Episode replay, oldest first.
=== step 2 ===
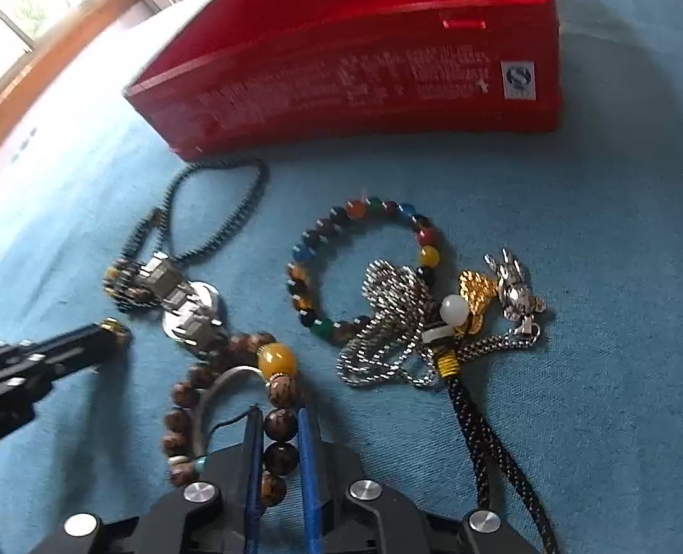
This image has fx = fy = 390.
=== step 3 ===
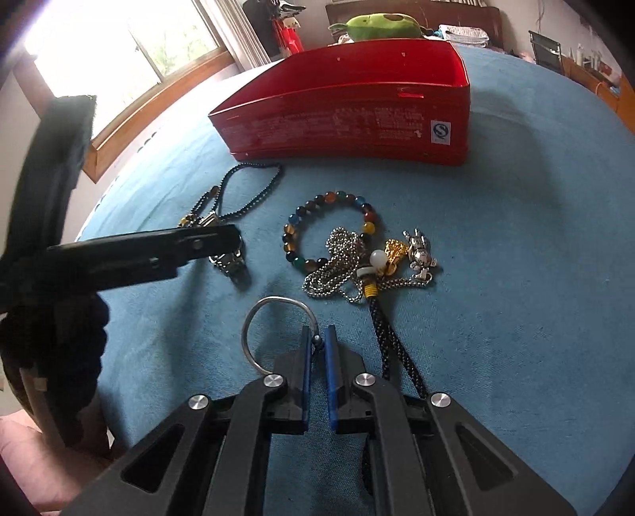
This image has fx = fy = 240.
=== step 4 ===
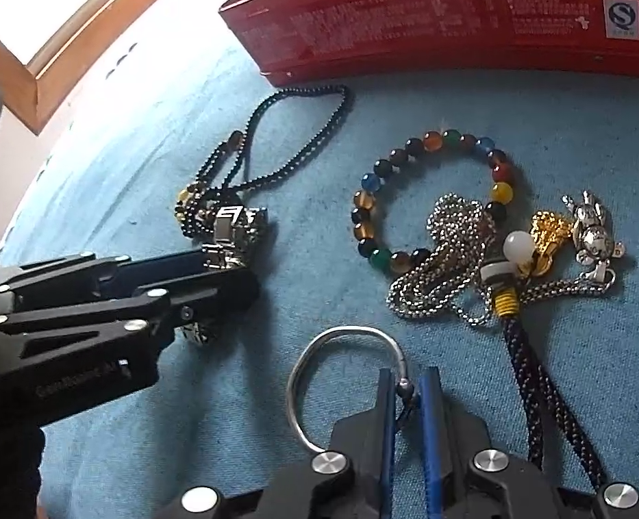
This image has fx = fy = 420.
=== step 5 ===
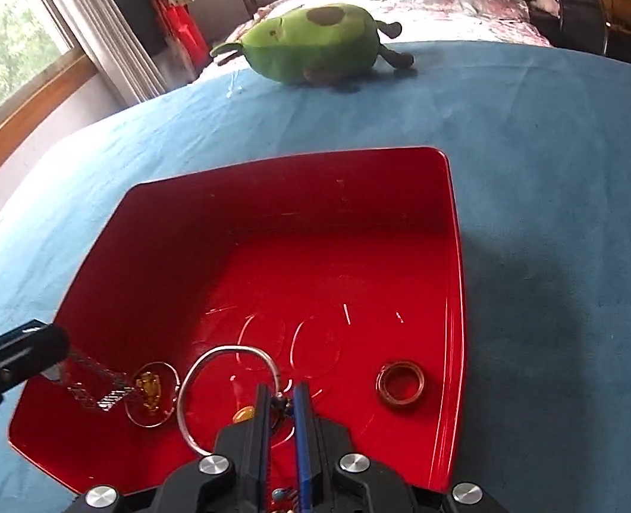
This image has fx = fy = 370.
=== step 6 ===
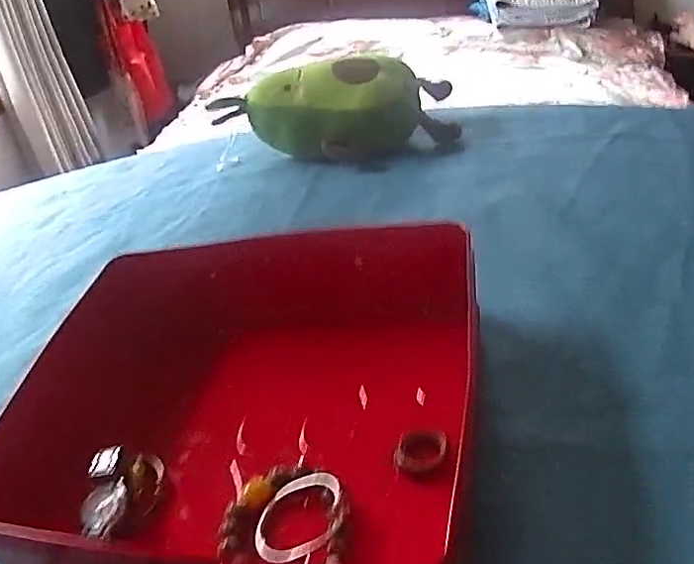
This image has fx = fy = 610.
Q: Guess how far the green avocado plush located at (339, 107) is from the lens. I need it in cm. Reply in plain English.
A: From the lens, the green avocado plush located at (339, 107) is about 59.4 centimeters away.
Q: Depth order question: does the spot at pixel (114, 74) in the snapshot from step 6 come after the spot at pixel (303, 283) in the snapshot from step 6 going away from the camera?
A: Yep
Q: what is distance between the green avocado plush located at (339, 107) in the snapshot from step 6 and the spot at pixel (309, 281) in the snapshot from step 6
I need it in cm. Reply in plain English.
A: Measured point to point, the green avocado plush located at (339, 107) in the snapshot from step 6 and the spot at pixel (309, 281) in the snapshot from step 6 are 26.2 centimeters apart.
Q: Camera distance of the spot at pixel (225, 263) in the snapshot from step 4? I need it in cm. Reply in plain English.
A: The spot at pixel (225, 263) in the snapshot from step 4 appears at a camera distance of 18.4 centimeters.
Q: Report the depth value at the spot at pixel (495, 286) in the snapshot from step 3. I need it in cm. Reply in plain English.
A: The spot at pixel (495, 286) in the snapshot from step 3 lies at roughly 11.2 centimeters from the camera.
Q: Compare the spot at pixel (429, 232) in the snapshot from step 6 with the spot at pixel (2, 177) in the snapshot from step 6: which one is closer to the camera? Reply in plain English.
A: Comparing how far the spot at pixel (429, 232) in the snapshot from step 6 and the spot at pixel (2, 177) in the snapshot from step 6 are from the camera, the nearer is the spot at pixel (429, 232) in the snapshot from step 6.
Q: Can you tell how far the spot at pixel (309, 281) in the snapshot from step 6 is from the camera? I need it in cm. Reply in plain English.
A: Seen from the camera, the spot at pixel (309, 281) in the snapshot from step 6 lies at a depth of 39.9 centimeters.
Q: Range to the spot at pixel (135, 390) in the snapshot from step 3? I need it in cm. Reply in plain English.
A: Relative to the camera, the spot at pixel (135, 390) in the snapshot from step 3 sits at a depth of 15.0 centimeters.
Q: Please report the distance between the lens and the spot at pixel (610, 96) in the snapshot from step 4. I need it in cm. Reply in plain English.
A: The image puts the spot at pixel (610, 96) in the snapshot from step 4 at a depth of 13.4 centimeters.
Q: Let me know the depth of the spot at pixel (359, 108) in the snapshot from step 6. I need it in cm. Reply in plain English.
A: From the lens, the spot at pixel (359, 108) in the snapshot from step 6 is about 59.1 centimeters away.
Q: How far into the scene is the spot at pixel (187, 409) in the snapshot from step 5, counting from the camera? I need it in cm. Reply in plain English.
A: Seen from the camera, the spot at pixel (187, 409) in the snapshot from step 5 lies at a depth of 21.1 centimeters.
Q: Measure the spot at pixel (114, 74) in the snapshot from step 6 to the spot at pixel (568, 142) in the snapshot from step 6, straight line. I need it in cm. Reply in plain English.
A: As the crow flies, the spot at pixel (114, 74) in the snapshot from step 6 to the spot at pixel (568, 142) in the snapshot from step 6 is 220.0 centimeters.
